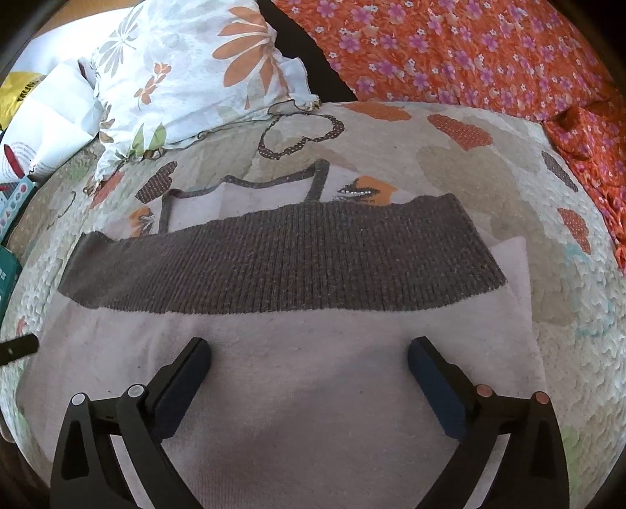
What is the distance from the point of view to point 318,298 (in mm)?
115

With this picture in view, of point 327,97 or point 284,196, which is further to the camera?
point 327,97

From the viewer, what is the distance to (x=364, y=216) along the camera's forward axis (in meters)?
0.146

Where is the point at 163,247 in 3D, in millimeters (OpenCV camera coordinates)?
(-113, -17, 162)

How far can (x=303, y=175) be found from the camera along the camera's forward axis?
184 millimetres

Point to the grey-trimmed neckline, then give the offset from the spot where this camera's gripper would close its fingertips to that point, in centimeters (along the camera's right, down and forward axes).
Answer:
(242,185), offset (-5.6, -10.6, 5.6)

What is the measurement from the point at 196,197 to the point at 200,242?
0.081 m

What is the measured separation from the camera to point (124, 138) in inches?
11.25

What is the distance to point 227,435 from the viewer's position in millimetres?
81

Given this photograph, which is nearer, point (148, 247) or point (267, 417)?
point (267, 417)

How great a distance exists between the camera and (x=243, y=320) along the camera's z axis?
11.2 cm

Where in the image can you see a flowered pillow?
(186, 75)

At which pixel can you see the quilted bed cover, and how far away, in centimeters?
(470, 164), 18.2 centimeters

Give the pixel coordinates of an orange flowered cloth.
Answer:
[470,50]

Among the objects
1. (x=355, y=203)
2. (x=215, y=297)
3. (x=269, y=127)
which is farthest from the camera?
(x=269, y=127)

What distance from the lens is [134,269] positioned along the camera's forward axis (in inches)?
5.93

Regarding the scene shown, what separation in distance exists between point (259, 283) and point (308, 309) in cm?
3.0

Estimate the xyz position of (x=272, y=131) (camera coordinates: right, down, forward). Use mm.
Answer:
(-45, -167, 257)

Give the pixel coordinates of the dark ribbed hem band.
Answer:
[281, 265]

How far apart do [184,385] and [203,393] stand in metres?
0.015

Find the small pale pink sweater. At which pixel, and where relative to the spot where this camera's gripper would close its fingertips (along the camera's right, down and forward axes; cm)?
[313, 352], offset (0.1, -0.1, -2.9)

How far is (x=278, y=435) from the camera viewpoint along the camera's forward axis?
0.267ft

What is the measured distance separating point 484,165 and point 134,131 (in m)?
0.502
